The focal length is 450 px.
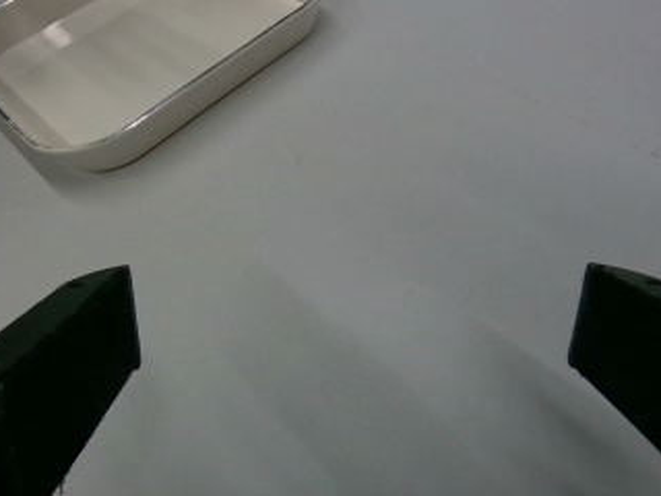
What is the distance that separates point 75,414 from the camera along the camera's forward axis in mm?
68

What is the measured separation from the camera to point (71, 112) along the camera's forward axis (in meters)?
0.195

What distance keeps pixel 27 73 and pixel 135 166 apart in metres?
0.104

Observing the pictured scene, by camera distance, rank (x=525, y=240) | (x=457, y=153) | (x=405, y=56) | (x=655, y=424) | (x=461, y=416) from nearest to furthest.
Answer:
(x=655, y=424) < (x=461, y=416) < (x=525, y=240) < (x=457, y=153) < (x=405, y=56)

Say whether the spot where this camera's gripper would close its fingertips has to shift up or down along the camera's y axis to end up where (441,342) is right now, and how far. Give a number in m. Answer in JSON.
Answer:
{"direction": "down", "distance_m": 0.019}

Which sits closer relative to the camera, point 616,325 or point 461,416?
point 616,325

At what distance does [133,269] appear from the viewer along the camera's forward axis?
0.146 meters

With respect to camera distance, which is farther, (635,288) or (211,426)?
(211,426)

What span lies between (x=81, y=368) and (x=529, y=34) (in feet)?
0.674

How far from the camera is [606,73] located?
0.174m

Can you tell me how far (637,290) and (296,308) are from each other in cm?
8.3

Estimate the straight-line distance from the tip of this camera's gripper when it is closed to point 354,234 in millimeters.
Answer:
34

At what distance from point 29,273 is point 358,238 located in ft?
0.373

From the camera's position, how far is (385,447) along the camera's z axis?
10.9 centimetres

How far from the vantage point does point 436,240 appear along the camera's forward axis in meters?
0.140

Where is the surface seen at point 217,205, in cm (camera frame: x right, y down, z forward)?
(-4.0, -1.5, 15.8)

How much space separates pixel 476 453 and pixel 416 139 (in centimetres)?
10.6

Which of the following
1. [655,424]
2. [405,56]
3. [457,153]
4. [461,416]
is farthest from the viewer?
[405,56]

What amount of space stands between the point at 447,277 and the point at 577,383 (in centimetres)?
4.1

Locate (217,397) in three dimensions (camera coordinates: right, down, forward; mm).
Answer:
(-30, 40, 120)

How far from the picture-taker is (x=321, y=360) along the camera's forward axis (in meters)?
0.123

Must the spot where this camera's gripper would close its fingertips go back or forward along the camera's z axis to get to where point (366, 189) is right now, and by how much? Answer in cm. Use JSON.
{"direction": "forward", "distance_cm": 4.2}

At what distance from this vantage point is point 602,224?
0.137 m

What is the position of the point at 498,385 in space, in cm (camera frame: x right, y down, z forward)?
(4.2, 3.4, 11.4)

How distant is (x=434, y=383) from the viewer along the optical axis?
11.6 centimetres

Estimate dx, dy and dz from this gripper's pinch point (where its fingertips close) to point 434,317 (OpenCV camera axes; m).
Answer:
(0.025, 0.013, 0.013)
